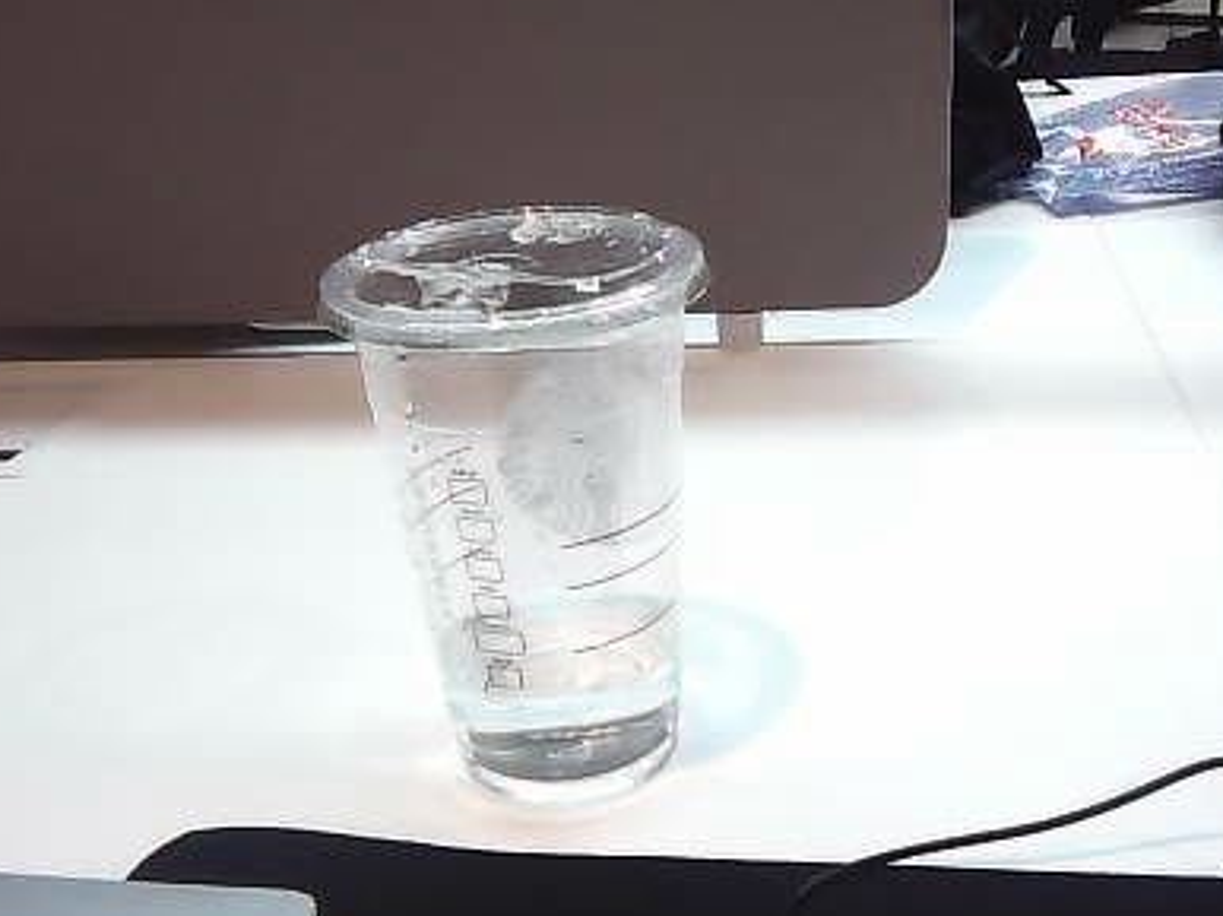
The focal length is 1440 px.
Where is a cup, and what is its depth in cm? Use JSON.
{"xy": [514, 334], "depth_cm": 32.7}
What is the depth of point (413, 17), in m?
0.67
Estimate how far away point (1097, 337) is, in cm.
72.4
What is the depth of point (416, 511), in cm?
36.9
